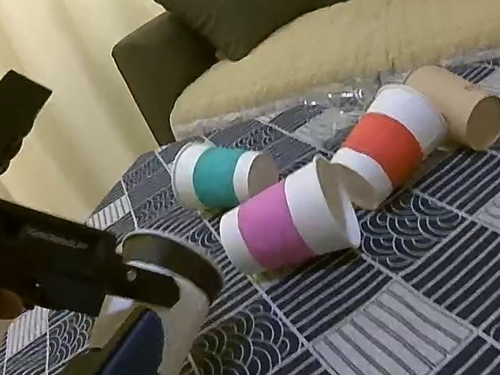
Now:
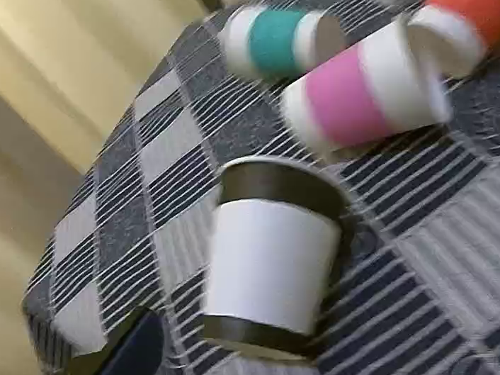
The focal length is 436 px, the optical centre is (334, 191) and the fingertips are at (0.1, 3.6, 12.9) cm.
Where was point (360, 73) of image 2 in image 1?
[284, 203]
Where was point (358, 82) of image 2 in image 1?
[282, 211]
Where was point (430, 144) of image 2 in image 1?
[344, 265]
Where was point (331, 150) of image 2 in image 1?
[258, 272]
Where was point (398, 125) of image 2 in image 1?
[316, 249]
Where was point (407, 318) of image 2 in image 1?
out of view
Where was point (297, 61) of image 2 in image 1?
[237, 195]
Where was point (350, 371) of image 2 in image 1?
out of view
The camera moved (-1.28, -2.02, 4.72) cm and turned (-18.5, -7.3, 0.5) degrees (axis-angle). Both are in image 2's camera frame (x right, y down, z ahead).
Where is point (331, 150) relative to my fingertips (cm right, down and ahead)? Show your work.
Match in image 1: (258, 272)
Lens distortion: too large to triangulate
Estimated depth ≈ 29.3 cm
Right of the camera = (x − centre x) × depth / focal length = (331 − 334) × 29.3 / 436 = -0.2 cm
Down from the camera = (y − centre y) × depth / focal length = (150 − 191) × 29.3 / 436 = -2.8 cm
Offset = (right, down, depth) − fingertips = (-0.2, -2.8, 29.3) − (0.1, 3.6, 12.9) = (-0.3, -6.4, 16.4) cm
Would the fingertips close on that exact spot? no
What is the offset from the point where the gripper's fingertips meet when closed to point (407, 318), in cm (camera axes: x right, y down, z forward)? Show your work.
Match in image 1: out of view, so can't triangulate
Estimated depth ≈ 20.8 cm
Right of the camera ≈ 3.6 cm
Down from the camera ≈ 6.3 cm
Offset = (right, down, depth) − fingertips = (3.6, 6.3, 20.8) − (0.1, 3.6, 12.9) = (3.5, 2.7, 7.9) cm
Would the fingertips close on that exact spot? no
